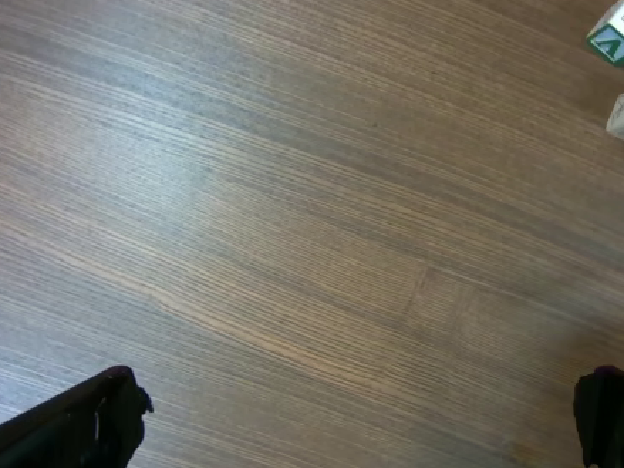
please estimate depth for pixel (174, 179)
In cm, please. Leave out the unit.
32.4
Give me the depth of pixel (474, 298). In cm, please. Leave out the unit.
31.7
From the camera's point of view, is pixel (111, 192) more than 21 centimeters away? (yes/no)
yes
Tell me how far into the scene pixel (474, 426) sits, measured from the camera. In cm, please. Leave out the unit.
31.9
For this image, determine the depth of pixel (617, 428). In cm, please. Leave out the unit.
8.0
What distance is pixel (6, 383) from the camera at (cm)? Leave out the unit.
33.1
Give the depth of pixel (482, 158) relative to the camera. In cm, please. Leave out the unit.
31.5
